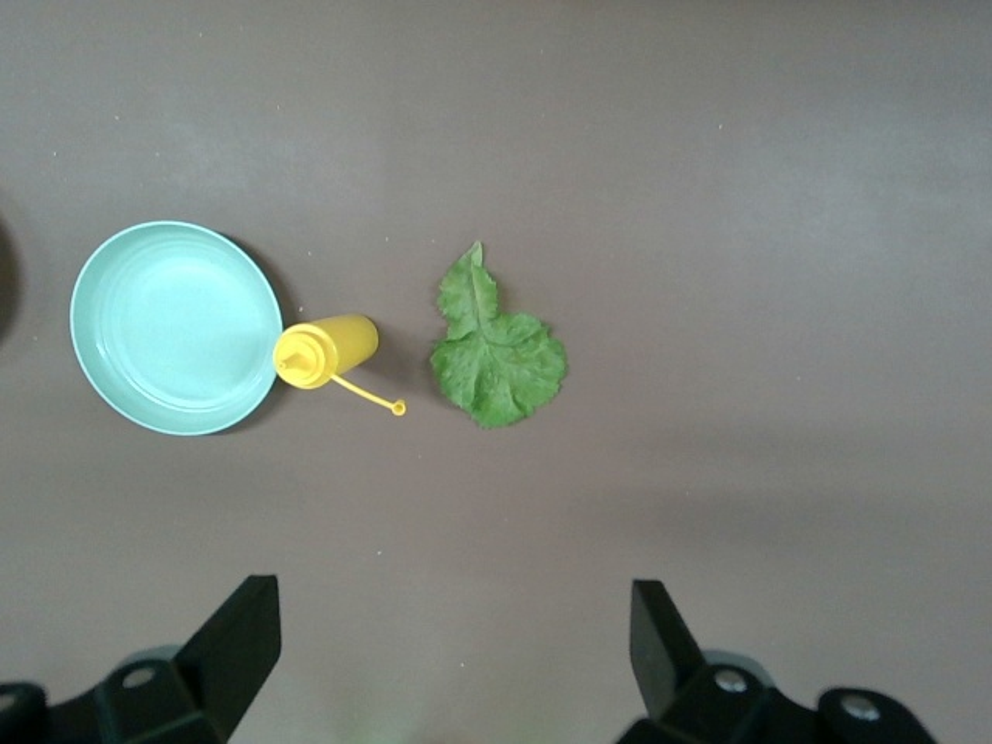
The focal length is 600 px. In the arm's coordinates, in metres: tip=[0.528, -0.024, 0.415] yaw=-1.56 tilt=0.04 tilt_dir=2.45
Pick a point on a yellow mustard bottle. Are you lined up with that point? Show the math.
Yellow mustard bottle: pixel (323, 351)
Spot straight below the gripper: (495, 374)
Error right in the image ≈ -0.120 m
Error up in the image ≈ 0.038 m
Image right, in the arm's axes = (cos(yaw), sin(yaw)) = (cos(-1.56), sin(-1.56)) = (0.011, -1.000)
Image up, in the arm's axes = (-sin(yaw), cos(yaw)) = (1.000, 0.011)
Move = error right × image right + error up × image up = -0.120 × (0.011, -1.000) + 0.038 × (1.000, 0.011) = (0.037, 0.120) m
Target = tip + move = (0.528, -0.024) + (0.037, 0.120) = (0.565, 0.096) m
Distance to move = √(0.037² + 0.120²) = 0.126 m
Lined up (within 0.02 m)? 0.126 ≥ 0.02, so no
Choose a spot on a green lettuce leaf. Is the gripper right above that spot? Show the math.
Green lettuce leaf: pixel (498, 347)
Spot straight below the gripper: (495, 374)
Error right in the image ≈ 0.002 m
Error up in the image ≈ 0.025 m
Image right, in the arm's axes = (cos(yaw), sin(yaw)) = (cos(-1.56), sin(-1.56)) = (0.011, -1.000)
Image up, in the arm's axes = (-sin(yaw), cos(yaw)) = (1.000, 0.011)
Move = error right × image right + error up × image up = 0.002 × (0.011, -1.000) + 0.025 × (1.000, 0.011) = (0.025, -0.002) m
Target = tip + move = (0.528, -0.024) + (0.025, -0.002) = (0.553, -0.026) m
Distance to move = √(0.025² + (-0.002)²) = 0.025 m
Lined up (within 0.02 m)? 0.025 ≥ 0.02, so no
